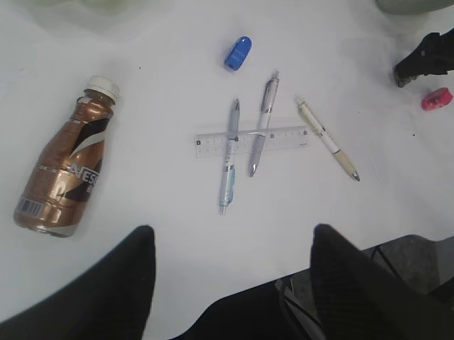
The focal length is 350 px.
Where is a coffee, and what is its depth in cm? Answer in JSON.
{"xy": [68, 170], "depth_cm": 32.9}
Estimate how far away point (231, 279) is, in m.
0.427
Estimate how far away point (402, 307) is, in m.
0.071
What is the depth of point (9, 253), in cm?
35.4
